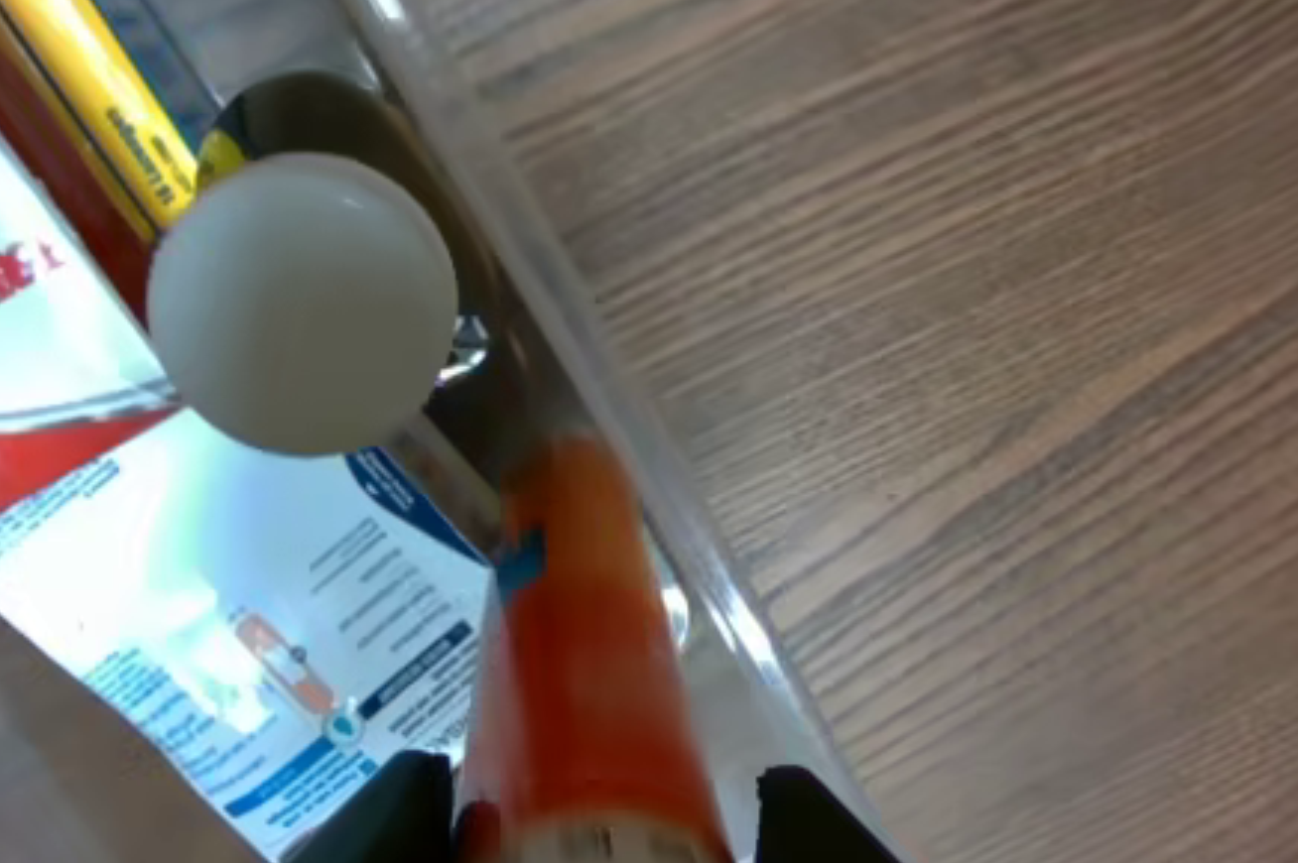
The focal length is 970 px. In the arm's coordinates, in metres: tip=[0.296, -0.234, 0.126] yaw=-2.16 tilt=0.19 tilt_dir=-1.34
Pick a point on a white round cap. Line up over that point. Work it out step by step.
White round cap: pixel (302, 290)
Where the gripper would land: (589, 803)
Error right in the image ~ -0.027 m
Error up in the image ~ 0.047 m
Image right, in the arm's axes = (cos(yaw), sin(yaw)) = (cos(-2.16), sin(-2.16)) = (-0.556, -0.831)
Image up, in the arm's axes = (-sin(yaw), cos(yaw)) = (0.831, -0.556)
Move = error right * image right + error up * image up = -0.027 * (-0.556, -0.831) + 0.047 * (0.831, -0.556) = (0.054, -0.004) m
Goal = tip + move = (0.296, -0.234) + (0.054, -0.004) = (0.350, -0.238) m
Length of the move = sqrt(0.054**2 + (-0.004)**2) = 0.054 m
Already lined up (within 0.02 m)? 0.054 >= 0.02, so no
